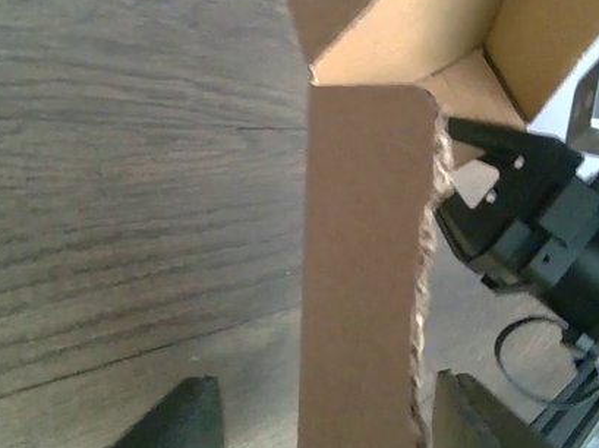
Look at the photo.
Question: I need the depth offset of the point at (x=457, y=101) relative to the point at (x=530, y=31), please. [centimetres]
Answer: 5.4 centimeters more distance.

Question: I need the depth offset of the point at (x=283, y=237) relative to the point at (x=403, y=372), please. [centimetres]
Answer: 29.2 centimeters more distance.

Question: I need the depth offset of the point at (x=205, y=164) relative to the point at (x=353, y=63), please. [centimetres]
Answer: 12.1 centimeters more distance.

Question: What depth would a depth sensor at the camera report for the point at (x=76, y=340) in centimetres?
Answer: 27.2 centimeters.

